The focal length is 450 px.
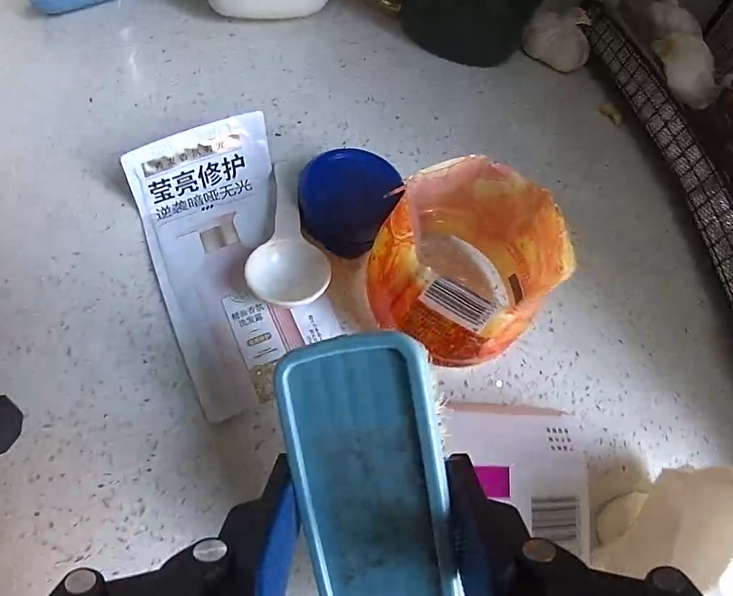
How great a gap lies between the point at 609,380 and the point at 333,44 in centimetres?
24.0

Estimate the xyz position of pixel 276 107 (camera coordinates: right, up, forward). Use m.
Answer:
(-0.045, 0.097, 0.204)

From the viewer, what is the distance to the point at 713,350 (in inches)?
7.32

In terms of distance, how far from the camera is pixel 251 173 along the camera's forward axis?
180 millimetres

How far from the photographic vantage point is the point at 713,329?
19.3 cm

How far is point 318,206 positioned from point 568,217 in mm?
126

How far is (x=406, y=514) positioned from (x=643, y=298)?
17.2cm

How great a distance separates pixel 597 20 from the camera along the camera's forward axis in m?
0.28

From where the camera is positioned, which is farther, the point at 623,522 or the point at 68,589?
the point at 623,522

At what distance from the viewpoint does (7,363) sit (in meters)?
0.13

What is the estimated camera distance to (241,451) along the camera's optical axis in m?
0.13

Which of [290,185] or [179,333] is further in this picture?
[290,185]

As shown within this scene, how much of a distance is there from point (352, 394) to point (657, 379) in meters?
0.16

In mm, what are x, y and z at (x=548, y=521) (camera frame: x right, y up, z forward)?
(67, -80, 135)

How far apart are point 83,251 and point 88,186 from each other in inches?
1.45

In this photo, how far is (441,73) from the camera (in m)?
0.24

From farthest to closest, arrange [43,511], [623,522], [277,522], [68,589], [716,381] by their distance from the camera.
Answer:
[716,381], [623,522], [43,511], [277,522], [68,589]

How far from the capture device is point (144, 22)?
236 mm

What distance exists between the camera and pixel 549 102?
25.0 centimetres

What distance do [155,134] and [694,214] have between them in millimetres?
328

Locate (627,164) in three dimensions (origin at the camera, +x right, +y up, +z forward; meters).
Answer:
(0.166, 0.091, 0.238)

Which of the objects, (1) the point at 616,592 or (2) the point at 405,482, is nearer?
(1) the point at 616,592

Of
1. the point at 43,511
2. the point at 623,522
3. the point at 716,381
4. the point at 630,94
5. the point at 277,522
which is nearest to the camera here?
the point at 277,522
